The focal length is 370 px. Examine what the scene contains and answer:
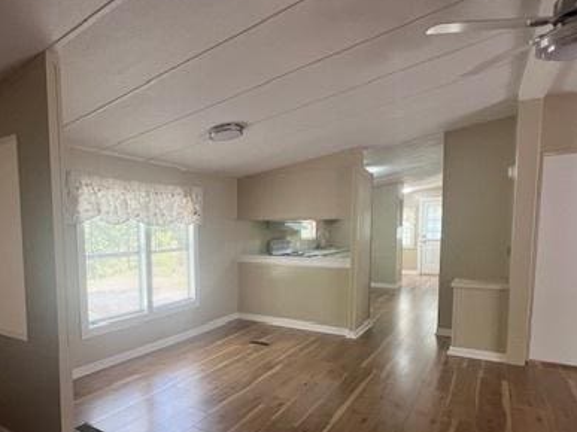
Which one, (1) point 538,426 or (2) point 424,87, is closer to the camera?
(1) point 538,426

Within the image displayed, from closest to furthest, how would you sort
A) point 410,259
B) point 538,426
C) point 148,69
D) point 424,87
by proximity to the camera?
1. point 148,69
2. point 538,426
3. point 424,87
4. point 410,259

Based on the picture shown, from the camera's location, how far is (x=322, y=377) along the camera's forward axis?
10.6 feet

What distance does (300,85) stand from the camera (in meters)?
2.73

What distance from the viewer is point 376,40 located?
2350 mm

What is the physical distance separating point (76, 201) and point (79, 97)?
1020 mm

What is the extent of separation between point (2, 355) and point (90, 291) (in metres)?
1.22

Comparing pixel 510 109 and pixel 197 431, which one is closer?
pixel 197 431

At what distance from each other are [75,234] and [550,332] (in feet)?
14.7

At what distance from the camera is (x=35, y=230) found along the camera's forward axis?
1.76 m

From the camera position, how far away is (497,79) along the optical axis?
3473 mm

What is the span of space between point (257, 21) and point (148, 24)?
0.51 meters

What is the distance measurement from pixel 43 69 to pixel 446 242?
452 centimetres

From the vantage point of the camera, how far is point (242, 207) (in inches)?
207

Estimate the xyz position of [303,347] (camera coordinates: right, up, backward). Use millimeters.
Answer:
(134, -1484, -4042)

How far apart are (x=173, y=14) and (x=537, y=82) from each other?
301 centimetres

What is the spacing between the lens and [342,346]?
13.6ft

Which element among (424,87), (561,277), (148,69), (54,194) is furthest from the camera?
(561,277)

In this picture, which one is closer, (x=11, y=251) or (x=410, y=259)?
(x=11, y=251)

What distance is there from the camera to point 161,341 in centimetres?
384

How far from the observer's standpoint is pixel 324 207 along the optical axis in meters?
4.77

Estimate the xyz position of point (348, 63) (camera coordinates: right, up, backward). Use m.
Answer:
(0.33, 0.93, -2.55)

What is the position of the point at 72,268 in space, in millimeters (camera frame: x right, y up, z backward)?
(-1896, -459, -2916)
